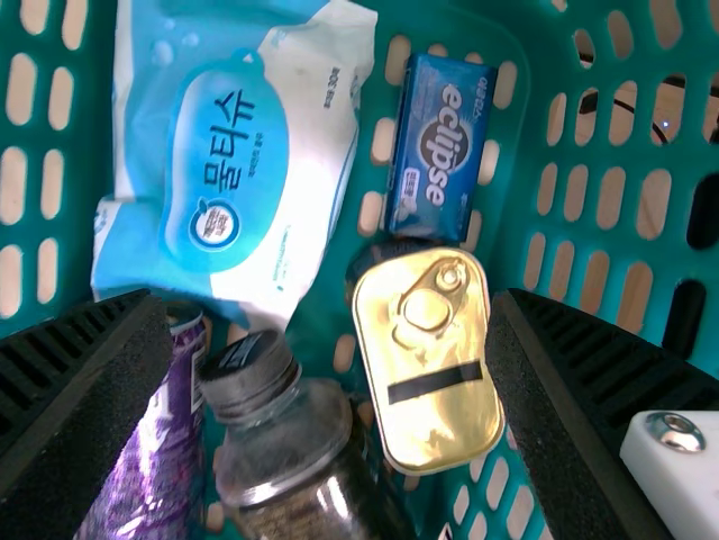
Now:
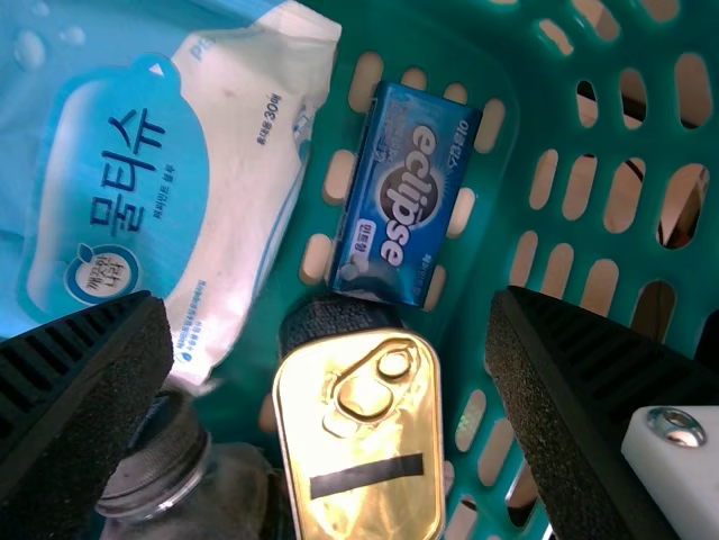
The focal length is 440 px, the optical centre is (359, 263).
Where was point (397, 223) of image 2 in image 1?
[436, 168]
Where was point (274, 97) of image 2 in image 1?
[335, 69]
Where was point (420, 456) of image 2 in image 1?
[477, 362]
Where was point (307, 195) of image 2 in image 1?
[359, 158]
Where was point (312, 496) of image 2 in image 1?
[390, 402]
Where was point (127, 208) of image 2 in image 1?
[229, 170]
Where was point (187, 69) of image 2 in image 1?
[268, 56]
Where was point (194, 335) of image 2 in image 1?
[285, 271]
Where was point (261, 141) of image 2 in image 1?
[327, 105]
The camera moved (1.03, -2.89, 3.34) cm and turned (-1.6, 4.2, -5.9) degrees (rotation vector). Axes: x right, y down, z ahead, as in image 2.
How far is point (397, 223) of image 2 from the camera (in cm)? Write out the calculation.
In image 1: (436, 168)
Lens distortion: small
With the camera's turn undone = (436, 168) rotated by (1.6, -4.2, 5.9) degrees = (413, 163)
Shift in y = 163 - 223 = -60 px
Pixels from centre = 163 - 263 = -100 px
Depth = (focal length · move down - pixels from centre · move ahead) / shift = (440 · (-2.89) - (-100) · 3.34) / (-60) = (-1271.6 - (-334)) / (-60) = -937.6 / (-60) = 15.6 cm
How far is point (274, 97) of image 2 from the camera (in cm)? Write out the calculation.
In image 1: (335, 69)
Lens distortion: small
With the camera's turn undone = (335, 69) rotated by (1.6, -4.2, 5.9) degrees = (323, 50)
Shift in x = 323 - 274 = 49 px
Pixels from centre = 323 - 359 = -36 px
Depth = (focal length · move right - pixels from centre · move ahead) / shift = (440 · 1.03 - (-36) · 3.34) / 49 = (453.2 - (-120.24)) / 49 = 573.44 / 49 = 11.7 cm
